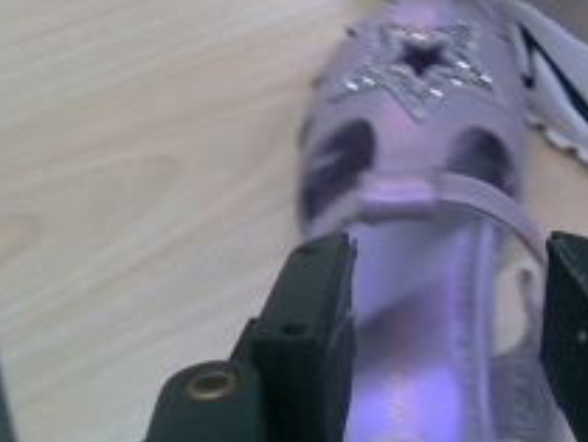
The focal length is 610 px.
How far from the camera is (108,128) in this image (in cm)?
23.3

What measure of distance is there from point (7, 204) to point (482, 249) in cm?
16.3

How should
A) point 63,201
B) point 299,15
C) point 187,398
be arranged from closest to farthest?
point 187,398 → point 63,201 → point 299,15

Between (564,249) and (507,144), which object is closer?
(564,249)

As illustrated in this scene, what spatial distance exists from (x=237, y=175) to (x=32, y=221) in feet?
0.228

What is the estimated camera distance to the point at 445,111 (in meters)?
0.165

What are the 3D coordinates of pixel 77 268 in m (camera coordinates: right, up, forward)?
(-0.068, -0.016, 0.209)

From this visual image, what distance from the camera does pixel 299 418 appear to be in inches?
2.96

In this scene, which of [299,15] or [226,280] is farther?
[299,15]

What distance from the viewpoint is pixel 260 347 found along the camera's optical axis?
0.246ft

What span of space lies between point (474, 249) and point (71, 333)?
12.7cm

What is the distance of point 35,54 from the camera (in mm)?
253

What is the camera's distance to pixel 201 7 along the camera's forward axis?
252 mm

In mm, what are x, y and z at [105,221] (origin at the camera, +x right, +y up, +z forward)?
(-61, 0, 216)

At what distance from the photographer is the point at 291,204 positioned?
207mm

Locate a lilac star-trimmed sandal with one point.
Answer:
(423, 274)

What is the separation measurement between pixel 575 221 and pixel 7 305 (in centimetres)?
18.4

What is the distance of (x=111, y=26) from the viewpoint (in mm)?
254
